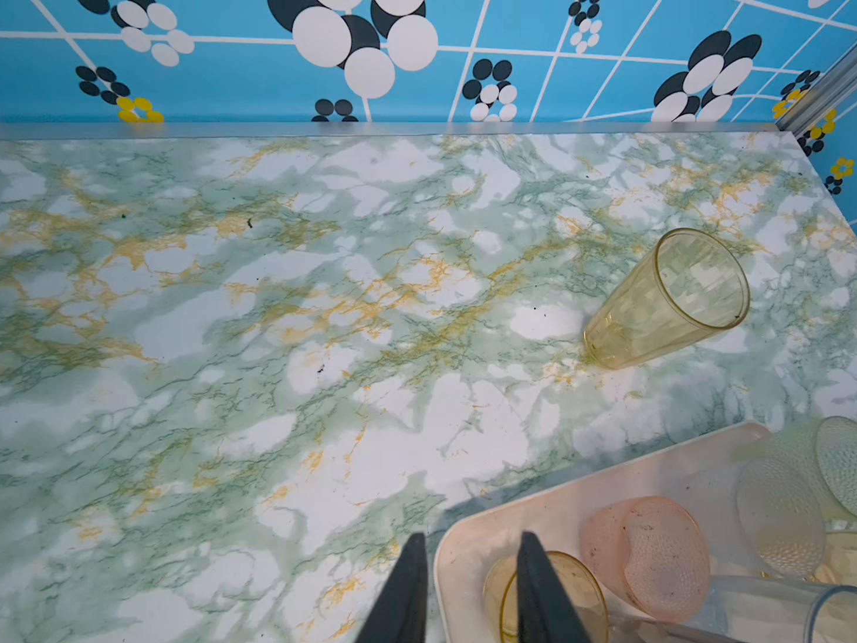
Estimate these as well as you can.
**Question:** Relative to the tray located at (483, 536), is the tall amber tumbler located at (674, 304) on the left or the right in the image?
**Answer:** right

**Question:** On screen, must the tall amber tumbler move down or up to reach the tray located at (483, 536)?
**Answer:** down

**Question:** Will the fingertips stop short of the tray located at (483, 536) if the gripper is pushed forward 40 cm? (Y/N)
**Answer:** N

